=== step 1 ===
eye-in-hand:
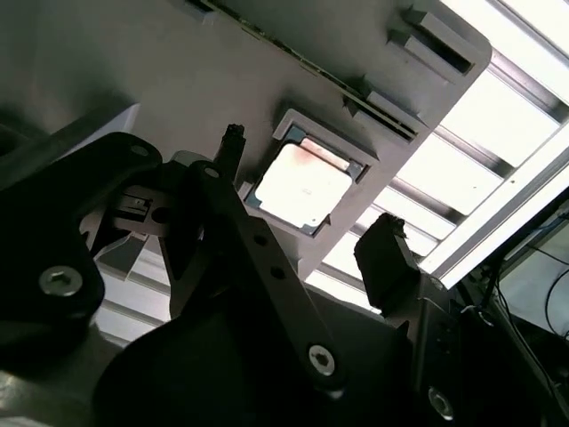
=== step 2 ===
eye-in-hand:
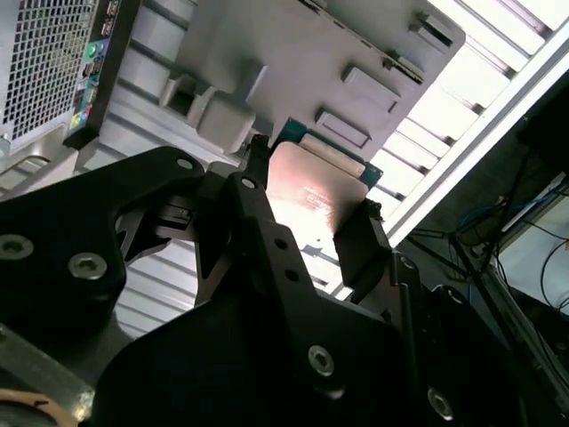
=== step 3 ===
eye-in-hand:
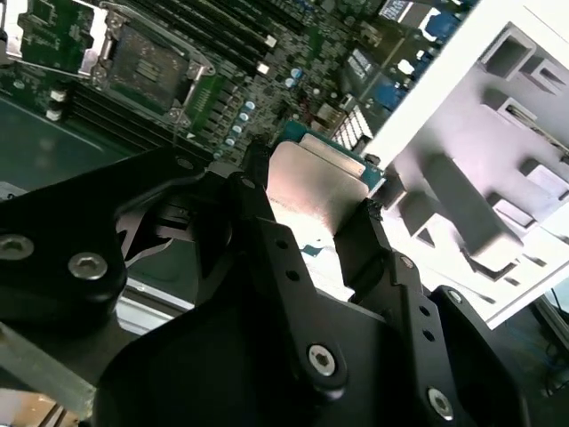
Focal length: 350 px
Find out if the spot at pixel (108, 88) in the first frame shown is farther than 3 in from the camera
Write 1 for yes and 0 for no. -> 1
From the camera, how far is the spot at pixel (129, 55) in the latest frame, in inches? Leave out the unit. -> 11.8
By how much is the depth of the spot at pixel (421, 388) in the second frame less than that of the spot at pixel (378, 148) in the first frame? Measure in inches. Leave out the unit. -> 5.0
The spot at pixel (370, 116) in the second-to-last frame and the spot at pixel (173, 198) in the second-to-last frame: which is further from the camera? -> spot at pixel (370, 116) in the second-to-last frame
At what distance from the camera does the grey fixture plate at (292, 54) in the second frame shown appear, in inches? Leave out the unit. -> 12.7
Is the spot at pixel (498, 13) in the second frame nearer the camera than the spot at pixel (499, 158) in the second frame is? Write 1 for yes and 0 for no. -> 1
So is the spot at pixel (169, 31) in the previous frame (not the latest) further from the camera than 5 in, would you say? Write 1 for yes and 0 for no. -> 1
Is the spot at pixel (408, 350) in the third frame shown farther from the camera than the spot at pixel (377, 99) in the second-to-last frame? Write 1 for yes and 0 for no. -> 0
